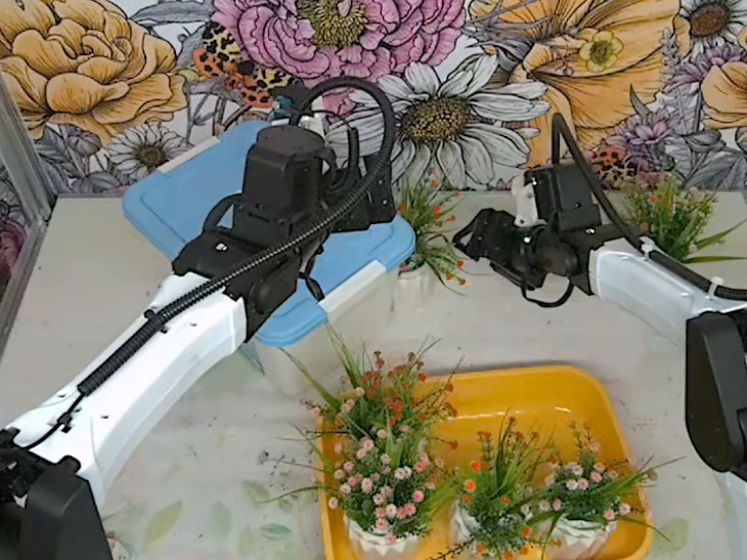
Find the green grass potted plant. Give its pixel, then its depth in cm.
(689, 223), 99.4 cm
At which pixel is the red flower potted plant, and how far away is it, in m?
(409, 389), 0.878 m
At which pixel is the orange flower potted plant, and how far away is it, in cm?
(501, 506), 75.9 cm
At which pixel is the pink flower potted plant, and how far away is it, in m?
(586, 500), 0.770 m
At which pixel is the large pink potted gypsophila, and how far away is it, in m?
(383, 478), 0.783 m
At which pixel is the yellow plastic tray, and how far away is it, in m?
(556, 406), 0.975 m
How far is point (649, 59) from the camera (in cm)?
109.7
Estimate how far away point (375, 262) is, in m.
0.92
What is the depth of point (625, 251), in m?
0.76
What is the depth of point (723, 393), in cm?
59.7
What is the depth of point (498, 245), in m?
0.95
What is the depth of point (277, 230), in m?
0.63
